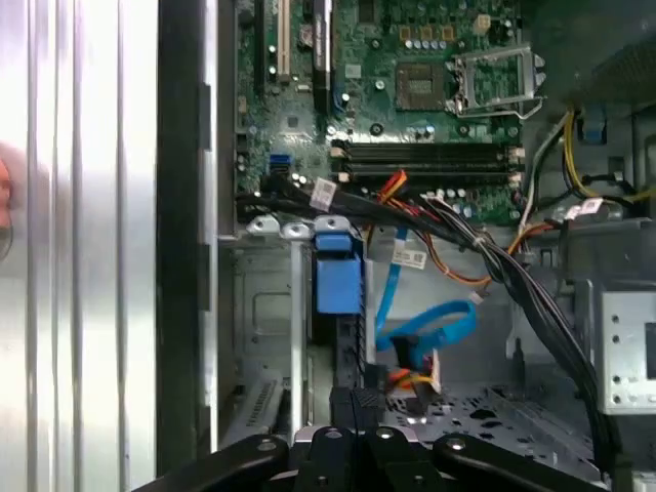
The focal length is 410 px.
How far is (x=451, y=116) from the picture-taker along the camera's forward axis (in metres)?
0.352

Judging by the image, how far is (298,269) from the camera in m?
0.207

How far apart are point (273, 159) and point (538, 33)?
0.244 meters

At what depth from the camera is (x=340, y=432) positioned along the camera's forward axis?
0.392ft

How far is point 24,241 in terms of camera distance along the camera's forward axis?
1.182ft

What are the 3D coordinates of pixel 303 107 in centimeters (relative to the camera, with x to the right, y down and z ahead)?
(-1.9, -12.3, 34.9)

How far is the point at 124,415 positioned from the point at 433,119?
0.378 m

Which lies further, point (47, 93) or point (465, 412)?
point (47, 93)

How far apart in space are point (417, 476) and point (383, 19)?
0.358m

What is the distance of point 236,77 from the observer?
0.348 meters

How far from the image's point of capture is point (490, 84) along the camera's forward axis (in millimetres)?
352

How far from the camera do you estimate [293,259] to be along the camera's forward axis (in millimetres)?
208

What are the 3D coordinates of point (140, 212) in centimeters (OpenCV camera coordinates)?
(-16.6, -3.4, 36.4)

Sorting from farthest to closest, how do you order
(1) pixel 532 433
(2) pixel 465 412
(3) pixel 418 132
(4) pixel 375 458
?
(3) pixel 418 132
(2) pixel 465 412
(1) pixel 532 433
(4) pixel 375 458

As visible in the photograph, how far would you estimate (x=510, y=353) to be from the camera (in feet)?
0.997

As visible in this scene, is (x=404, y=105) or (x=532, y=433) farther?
(x=404, y=105)

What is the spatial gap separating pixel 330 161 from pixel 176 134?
176 mm

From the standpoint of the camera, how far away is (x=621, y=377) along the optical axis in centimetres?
20.2

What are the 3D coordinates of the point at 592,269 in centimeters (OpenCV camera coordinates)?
(17.2, 1.2, 25.8)

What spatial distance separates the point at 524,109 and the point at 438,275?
0.157 meters

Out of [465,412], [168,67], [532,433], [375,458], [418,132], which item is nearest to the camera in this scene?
[375,458]

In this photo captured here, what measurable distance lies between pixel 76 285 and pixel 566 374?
0.412m
